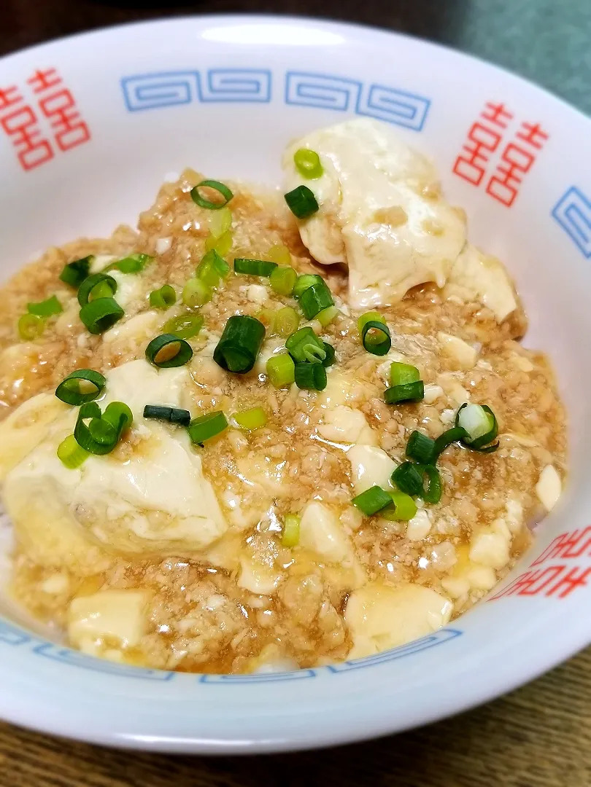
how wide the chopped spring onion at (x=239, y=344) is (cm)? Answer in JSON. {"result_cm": 1.0}
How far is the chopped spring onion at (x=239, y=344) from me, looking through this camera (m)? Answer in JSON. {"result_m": 0.222}
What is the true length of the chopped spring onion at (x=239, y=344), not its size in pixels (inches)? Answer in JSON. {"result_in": 0.6}
